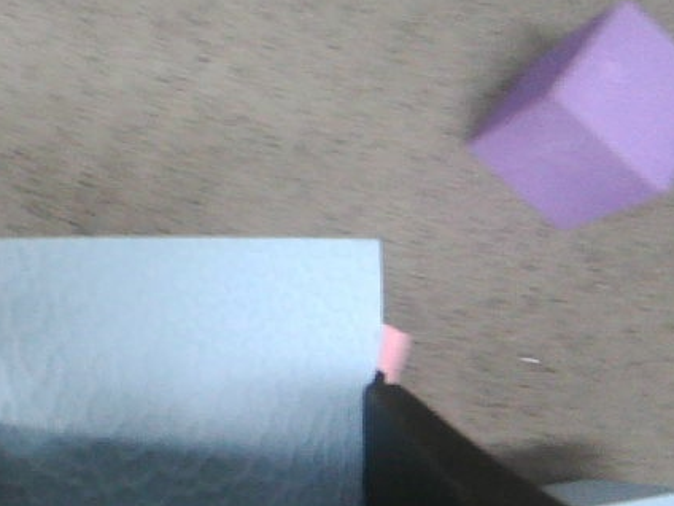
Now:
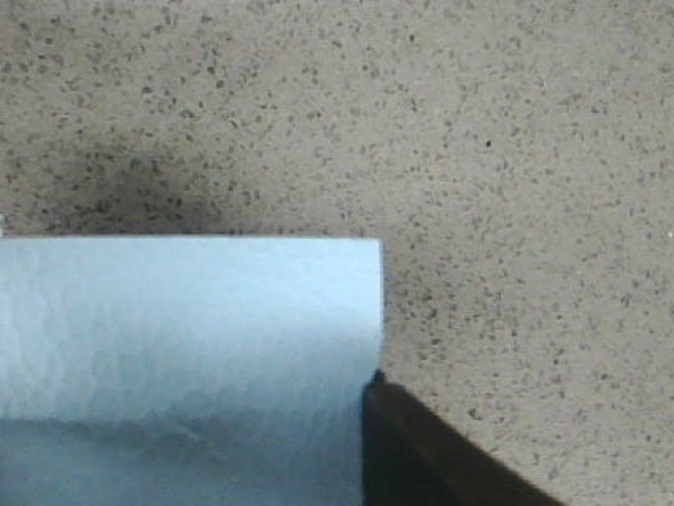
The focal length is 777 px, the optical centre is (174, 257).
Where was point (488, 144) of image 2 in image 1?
out of view
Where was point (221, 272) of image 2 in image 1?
moved
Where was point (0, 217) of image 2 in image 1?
hidden
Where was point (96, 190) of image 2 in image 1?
[503, 431]
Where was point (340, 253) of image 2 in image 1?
moved
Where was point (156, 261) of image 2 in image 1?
moved
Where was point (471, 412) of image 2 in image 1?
out of view
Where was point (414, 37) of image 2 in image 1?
out of view
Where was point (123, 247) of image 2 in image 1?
moved
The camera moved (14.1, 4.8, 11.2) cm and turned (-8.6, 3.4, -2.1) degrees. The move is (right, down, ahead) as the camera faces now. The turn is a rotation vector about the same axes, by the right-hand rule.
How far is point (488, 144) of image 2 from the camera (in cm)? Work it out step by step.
In image 1: out of view, so can't triangulate
Estimated depth ≈ 27.6 cm
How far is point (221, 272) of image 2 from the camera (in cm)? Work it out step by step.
In image 1: it moved, so can't triangulate
Estimated depth ≈ 11.2 cm
